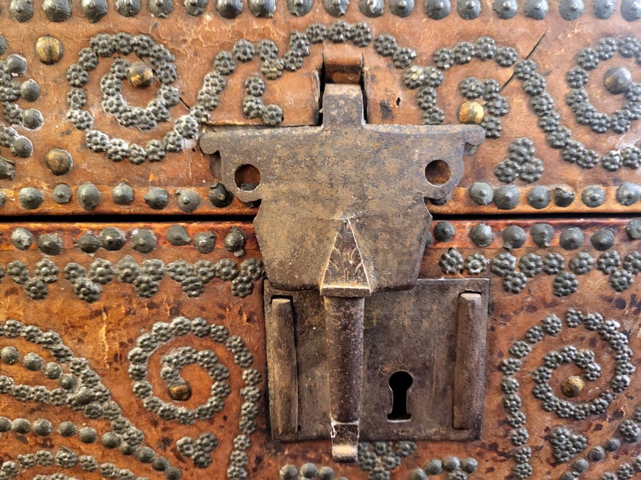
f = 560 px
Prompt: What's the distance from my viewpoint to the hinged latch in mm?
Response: ~234mm

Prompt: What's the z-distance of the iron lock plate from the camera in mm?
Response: ~264mm

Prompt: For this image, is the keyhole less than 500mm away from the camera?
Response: yes

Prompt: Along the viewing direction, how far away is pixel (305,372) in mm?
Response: ~265mm

